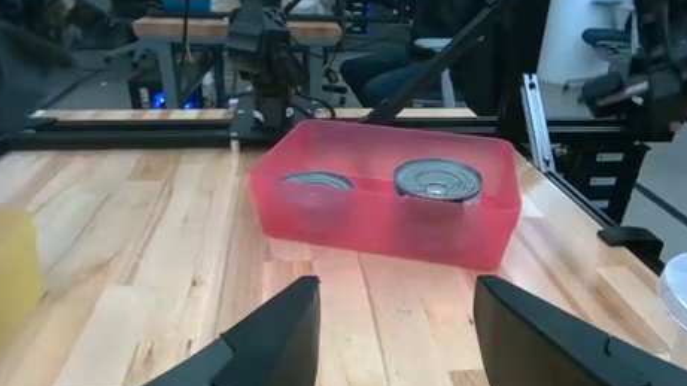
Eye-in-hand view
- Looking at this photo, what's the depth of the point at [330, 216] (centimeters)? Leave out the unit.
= 45.4
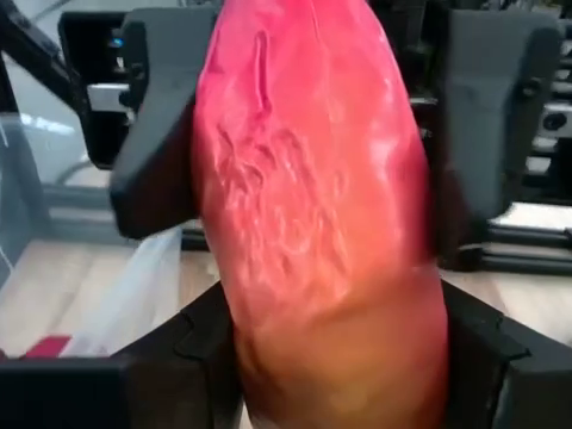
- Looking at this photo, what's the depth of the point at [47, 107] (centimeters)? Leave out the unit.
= 32.6
